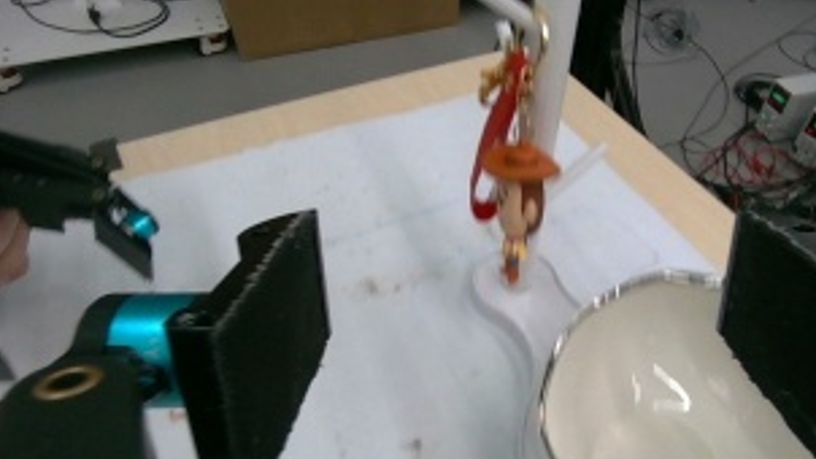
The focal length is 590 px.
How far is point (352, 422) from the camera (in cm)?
33.0
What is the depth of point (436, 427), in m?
0.330
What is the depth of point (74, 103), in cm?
162.2
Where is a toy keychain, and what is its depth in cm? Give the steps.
Location: (514, 163)
Endpoints: (476, 155), (554, 162)
Size in pixels = sqrt((554 - 476)^2 + (162 - 155)^2) = 78 px
Physical size ≈ 3.7 cm
Depth = focal length * physical size / size in pixels = 590 * 3.7 / 78 = 28.0 cm
